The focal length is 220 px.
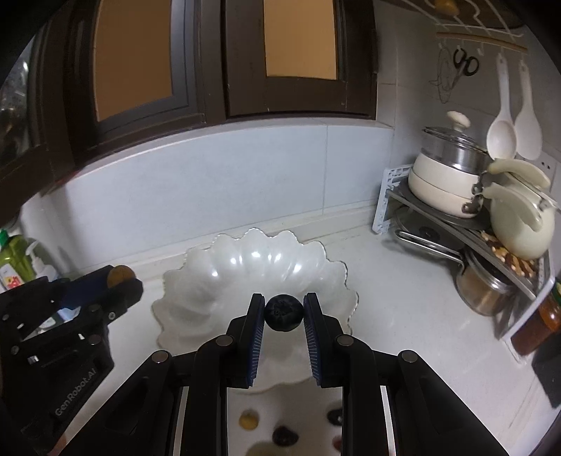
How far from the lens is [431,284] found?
0.355 meters

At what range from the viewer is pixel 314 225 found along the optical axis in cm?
46.6

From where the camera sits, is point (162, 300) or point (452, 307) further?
point (452, 307)

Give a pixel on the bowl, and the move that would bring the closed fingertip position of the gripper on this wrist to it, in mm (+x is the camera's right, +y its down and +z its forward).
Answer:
(196, 291), offset (-147, 48, 206)

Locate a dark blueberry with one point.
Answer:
(283,313)

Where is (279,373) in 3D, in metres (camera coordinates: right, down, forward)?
(-0.005, 0.159, 0.227)

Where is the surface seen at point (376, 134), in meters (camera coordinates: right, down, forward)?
(0.202, -0.234, 0.400)

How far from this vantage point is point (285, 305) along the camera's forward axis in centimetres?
11.6

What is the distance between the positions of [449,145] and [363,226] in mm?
300

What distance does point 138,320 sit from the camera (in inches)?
12.06

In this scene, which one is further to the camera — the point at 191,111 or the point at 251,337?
the point at 191,111

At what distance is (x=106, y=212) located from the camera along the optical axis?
0.960 feet

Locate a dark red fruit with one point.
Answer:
(285, 437)

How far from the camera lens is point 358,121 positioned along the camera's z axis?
407 millimetres

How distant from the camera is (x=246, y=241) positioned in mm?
389

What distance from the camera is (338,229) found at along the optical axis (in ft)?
1.637

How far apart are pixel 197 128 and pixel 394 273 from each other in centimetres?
47.1

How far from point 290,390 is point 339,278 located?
174 mm

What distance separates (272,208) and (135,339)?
14.09 inches

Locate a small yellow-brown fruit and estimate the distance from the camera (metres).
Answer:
[249,419], 0.183 metres

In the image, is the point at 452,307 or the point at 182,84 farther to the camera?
the point at 182,84
